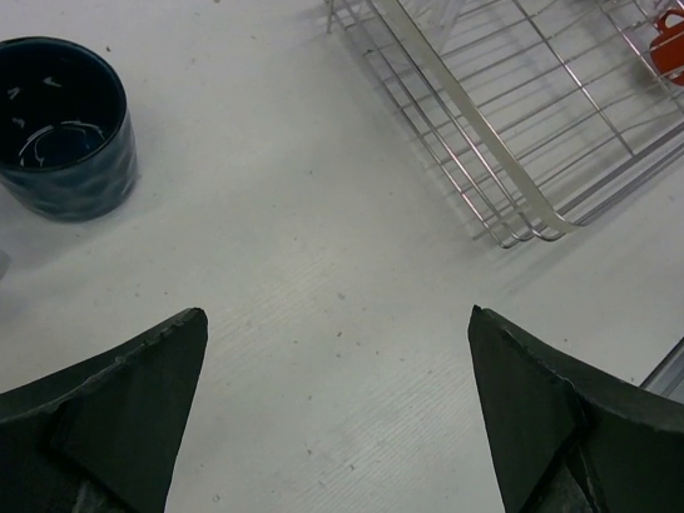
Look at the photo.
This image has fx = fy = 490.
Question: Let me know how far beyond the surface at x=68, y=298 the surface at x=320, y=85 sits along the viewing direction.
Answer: 10 centimeters

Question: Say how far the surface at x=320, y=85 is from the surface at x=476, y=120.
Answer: 16 centimeters

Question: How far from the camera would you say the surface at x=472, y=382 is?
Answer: 38 centimeters

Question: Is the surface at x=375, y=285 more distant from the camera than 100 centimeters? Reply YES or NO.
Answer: NO

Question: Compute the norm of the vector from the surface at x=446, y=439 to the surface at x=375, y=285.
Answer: 13 centimeters

